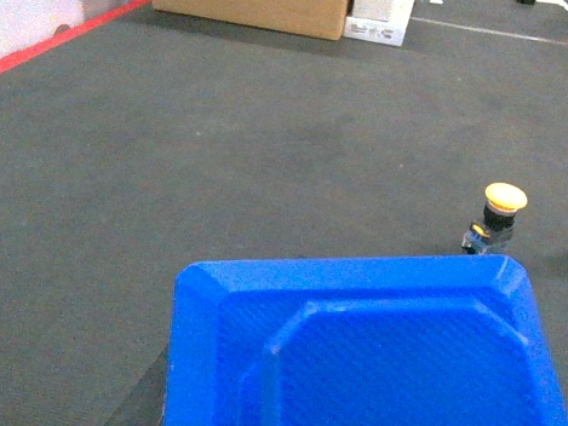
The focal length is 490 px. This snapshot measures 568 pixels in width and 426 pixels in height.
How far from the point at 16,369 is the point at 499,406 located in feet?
1.284

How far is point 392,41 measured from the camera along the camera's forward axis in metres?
1.163

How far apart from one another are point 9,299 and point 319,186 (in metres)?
0.358

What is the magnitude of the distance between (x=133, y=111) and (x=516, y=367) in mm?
747

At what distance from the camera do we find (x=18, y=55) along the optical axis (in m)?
0.906

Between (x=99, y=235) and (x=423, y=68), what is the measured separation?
808mm

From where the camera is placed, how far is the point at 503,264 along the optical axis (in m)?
0.071

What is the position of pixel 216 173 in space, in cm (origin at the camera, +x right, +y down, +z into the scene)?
(-8.5, -4.9, 62.1)

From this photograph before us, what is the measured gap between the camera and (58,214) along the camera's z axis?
524 mm

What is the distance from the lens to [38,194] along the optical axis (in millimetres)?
550

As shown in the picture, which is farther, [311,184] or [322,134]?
[322,134]

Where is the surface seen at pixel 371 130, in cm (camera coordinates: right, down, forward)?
(13.7, -13.0, 77.0)

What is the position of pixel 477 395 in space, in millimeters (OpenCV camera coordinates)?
(25, 24, 62)

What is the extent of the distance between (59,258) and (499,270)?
46.9cm

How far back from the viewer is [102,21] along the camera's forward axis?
109.2 centimetres

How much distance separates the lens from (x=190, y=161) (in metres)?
0.638

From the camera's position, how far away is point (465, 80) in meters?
1.014

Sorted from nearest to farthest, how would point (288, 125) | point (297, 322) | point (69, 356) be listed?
point (297, 322) → point (69, 356) → point (288, 125)

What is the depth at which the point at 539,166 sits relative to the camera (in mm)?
728

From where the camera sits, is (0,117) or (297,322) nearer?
(297,322)

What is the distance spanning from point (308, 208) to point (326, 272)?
50.7cm

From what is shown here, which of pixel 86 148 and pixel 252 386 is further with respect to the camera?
pixel 86 148

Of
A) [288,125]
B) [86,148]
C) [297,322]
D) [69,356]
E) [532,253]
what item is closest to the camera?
[297,322]
